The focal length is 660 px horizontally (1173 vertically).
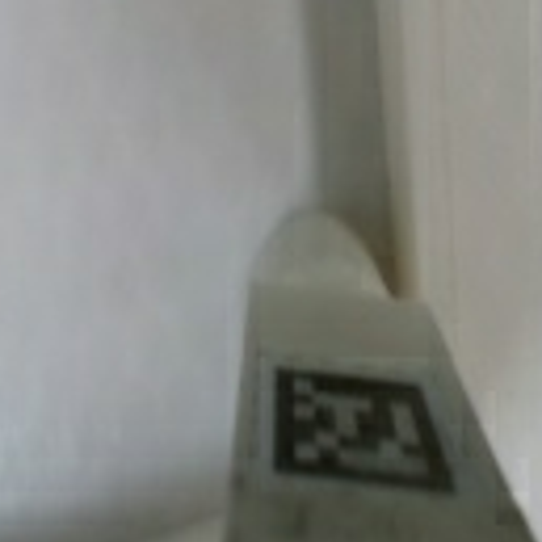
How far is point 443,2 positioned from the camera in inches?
4.44

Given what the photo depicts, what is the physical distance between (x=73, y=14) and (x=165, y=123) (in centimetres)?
2.1

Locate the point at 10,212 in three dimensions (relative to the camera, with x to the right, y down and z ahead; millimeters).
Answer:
(-53, -7, 140)

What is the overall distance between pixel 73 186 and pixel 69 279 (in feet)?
0.037

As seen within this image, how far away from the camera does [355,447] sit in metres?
0.077

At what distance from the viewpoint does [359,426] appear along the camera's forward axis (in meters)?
0.080

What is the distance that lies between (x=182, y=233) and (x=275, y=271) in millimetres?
23

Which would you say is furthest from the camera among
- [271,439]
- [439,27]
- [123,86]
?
[123,86]

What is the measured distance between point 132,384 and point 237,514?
0.274 ft

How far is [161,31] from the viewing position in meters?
0.136

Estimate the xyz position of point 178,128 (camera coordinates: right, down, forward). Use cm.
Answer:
(-1.9, -1.7, 13.9)

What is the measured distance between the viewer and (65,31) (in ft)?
0.445

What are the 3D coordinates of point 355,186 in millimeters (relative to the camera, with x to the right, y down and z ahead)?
(18, -10, 142)

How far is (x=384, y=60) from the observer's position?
132mm

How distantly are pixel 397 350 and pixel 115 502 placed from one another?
7.8cm

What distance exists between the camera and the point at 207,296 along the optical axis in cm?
14.4

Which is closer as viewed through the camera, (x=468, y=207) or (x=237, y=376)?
(x=468, y=207)

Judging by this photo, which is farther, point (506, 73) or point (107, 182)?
point (107, 182)

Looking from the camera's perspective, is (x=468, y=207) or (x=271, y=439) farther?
(x=468, y=207)

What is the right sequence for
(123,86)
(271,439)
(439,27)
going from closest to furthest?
1. (271,439)
2. (439,27)
3. (123,86)

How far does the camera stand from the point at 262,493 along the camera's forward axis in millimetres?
69

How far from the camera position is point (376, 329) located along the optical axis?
101 mm

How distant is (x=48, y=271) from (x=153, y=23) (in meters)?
0.037
